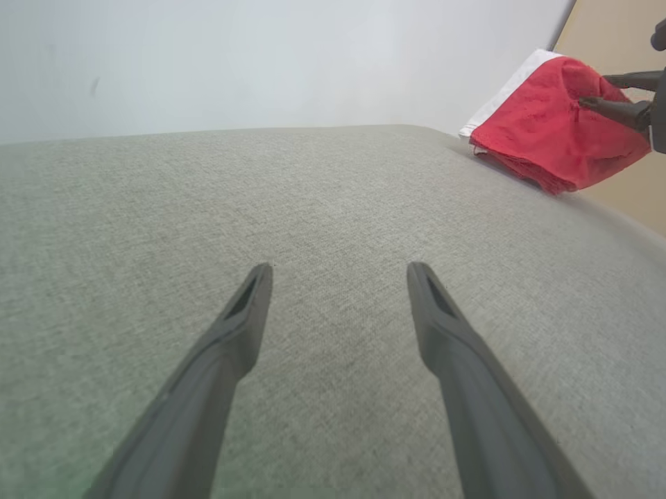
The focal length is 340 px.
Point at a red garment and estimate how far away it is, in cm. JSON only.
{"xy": [565, 147], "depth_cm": 35.1}
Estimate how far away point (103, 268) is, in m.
0.12
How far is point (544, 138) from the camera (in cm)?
36.2
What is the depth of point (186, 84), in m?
0.41
